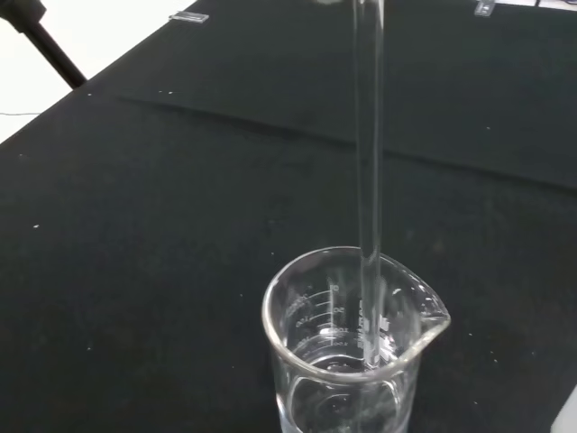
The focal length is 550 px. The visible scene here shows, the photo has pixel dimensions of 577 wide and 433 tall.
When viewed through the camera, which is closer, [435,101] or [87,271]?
[87,271]

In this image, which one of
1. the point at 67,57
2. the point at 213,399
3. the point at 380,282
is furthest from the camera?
the point at 67,57

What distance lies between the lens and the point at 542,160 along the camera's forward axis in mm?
441

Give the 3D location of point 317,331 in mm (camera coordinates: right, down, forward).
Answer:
(13, 58, 278)

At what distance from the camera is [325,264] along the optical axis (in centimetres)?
25.1

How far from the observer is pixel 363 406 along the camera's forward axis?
22.1 cm

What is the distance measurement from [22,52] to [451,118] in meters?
0.44

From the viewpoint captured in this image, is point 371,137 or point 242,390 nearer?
point 242,390

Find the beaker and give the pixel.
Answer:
[346,362]

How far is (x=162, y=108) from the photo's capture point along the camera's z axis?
522 mm

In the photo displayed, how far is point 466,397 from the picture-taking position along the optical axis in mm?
297

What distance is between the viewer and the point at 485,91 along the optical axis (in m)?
0.52

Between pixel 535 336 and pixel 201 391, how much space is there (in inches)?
7.63

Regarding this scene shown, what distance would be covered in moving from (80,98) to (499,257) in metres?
0.41

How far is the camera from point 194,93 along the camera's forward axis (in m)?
0.54

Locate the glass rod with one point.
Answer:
[369, 179]

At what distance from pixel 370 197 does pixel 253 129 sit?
13.5 centimetres

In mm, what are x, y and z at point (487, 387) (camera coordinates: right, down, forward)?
(106, 92, 301)

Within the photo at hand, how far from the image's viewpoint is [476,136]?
1.534ft
